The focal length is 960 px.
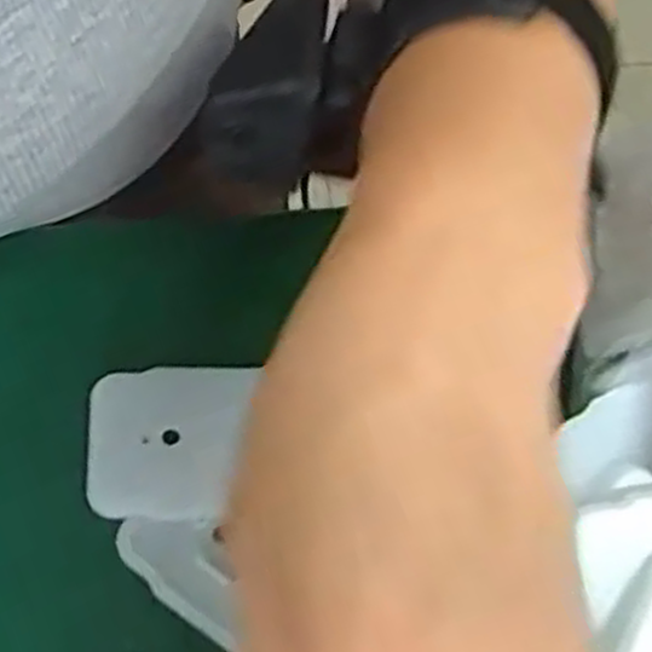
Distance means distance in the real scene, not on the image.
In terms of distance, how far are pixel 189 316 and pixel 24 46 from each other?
159mm

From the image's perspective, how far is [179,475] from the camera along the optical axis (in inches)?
10.50

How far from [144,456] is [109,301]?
80 mm

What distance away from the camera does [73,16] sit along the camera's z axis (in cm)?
18.4

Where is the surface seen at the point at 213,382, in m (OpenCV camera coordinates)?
(-0.033, 0.016, 0.278)

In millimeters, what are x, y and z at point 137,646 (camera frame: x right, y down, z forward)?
(-50, 83, 257)

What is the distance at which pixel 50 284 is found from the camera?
1.072 feet

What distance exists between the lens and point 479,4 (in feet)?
0.74

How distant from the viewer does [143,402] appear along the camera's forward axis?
27.5 cm

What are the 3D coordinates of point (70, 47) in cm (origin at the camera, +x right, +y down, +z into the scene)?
(-5.3, -5.7, 18.8)

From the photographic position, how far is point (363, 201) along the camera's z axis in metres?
0.20

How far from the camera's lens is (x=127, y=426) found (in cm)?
27.2

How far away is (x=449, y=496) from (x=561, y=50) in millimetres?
109

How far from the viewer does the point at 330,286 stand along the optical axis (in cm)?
19.1

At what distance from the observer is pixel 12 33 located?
0.573 ft
